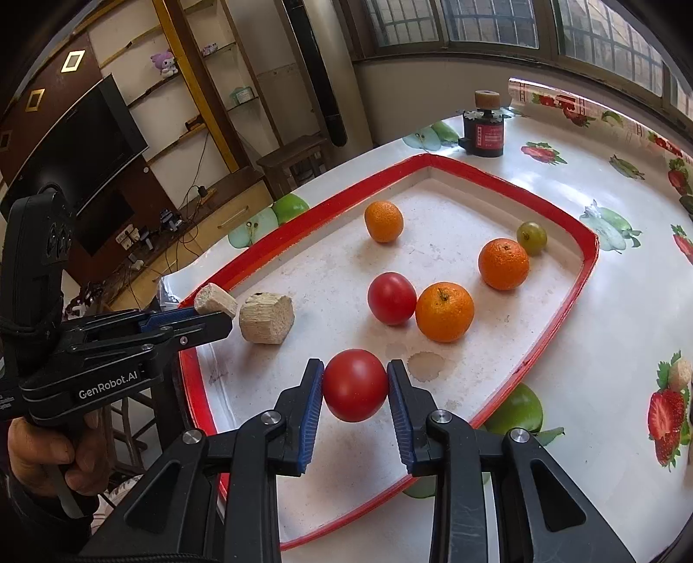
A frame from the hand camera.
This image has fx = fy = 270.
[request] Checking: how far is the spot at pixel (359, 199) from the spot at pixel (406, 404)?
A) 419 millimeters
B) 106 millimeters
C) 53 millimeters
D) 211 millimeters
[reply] D
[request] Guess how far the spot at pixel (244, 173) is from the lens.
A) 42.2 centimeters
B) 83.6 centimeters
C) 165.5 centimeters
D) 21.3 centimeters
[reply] C
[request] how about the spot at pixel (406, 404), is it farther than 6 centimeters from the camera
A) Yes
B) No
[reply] A
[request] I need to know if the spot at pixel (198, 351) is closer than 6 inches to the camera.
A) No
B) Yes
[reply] A
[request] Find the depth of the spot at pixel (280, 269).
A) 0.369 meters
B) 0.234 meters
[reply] B
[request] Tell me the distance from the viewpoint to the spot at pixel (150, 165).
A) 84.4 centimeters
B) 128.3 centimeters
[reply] B
